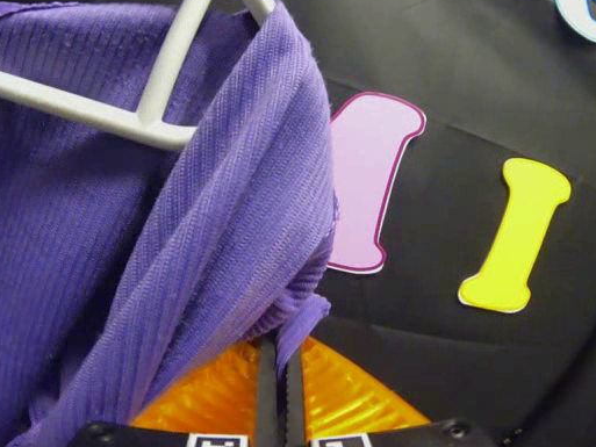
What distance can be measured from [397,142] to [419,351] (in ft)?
1.16

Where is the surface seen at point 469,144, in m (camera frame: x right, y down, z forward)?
(0.262, -0.126, 0.508)

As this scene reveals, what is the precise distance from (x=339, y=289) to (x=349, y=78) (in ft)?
1.12

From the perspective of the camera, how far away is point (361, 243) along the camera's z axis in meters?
0.50

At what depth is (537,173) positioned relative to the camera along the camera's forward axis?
0.52m

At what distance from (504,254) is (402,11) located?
0.47 m

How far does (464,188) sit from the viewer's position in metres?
0.51

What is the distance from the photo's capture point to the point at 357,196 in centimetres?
49.9

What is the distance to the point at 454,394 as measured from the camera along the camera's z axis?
0.52m

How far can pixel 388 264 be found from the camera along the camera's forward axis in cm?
50.8

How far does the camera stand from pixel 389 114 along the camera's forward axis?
1.634 feet

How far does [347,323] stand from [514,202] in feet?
1.07

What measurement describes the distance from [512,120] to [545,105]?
0.09m

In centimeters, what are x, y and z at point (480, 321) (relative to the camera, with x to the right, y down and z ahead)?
(28.6, 18.4, 52.1)

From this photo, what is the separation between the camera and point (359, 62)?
19.59 inches

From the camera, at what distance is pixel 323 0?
49.0 cm

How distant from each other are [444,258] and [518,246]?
0.454ft

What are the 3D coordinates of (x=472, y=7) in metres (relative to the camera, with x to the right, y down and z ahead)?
(0.319, -0.411, 0.495)
